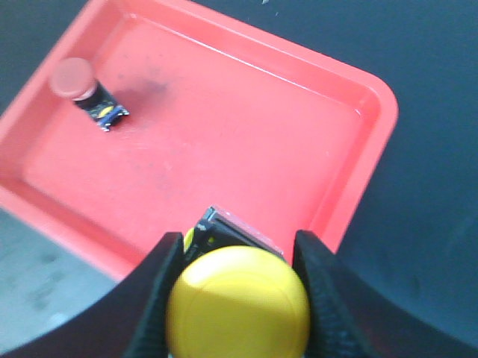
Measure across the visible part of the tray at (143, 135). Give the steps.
True size ≈ 33.0 cm
Edge pixels: (24, 87), (350, 219)
Apparent size = √((350 − 24)² + (219 − 87)²) = 352 px
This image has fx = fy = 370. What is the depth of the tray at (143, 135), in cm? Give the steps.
Depth = focal length × true size ÷ apparent size = 370 × 33.0 ÷ 352 = 34.7 cm
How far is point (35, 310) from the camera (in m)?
0.334
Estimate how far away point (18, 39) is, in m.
0.426
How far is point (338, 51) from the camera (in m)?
0.388
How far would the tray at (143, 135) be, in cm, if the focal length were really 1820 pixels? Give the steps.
Depth = focal length × true size ÷ apparent size = 1820 × 33.0 ÷ 352 = 170.6 cm
